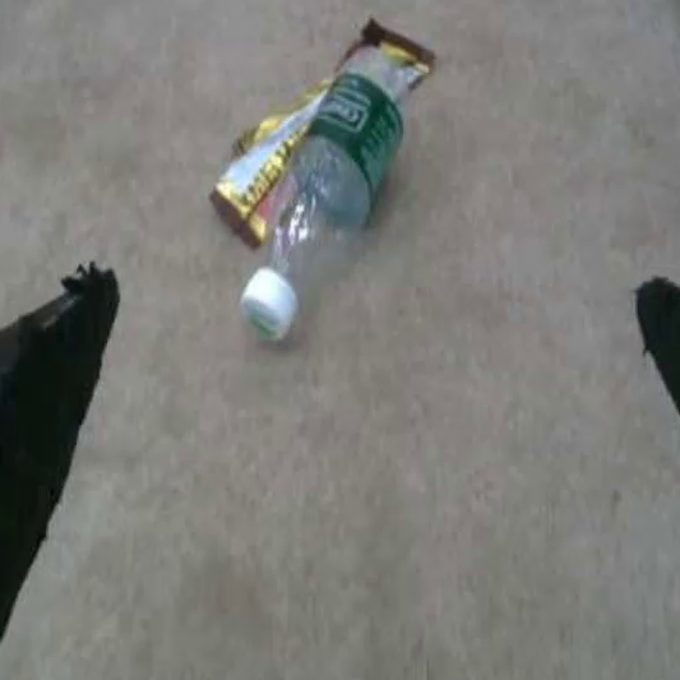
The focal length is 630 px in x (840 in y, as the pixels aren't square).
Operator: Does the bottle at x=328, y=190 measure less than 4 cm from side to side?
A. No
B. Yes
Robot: A.
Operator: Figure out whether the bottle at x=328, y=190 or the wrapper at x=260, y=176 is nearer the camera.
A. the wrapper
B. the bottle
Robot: B.
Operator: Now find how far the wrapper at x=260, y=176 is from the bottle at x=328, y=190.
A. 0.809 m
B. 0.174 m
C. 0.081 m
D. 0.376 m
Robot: C.
